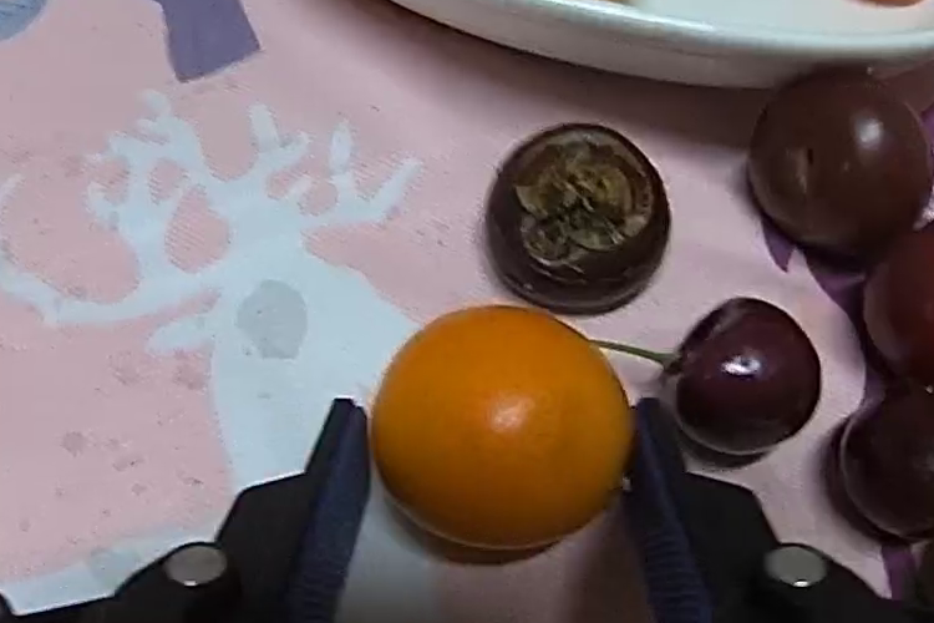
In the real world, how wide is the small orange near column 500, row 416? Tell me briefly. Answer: Approximately 3.7 cm.
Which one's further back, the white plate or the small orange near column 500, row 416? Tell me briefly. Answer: The white plate.
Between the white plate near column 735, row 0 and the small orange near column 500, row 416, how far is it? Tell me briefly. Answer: Around 15.7 cm, point to point.
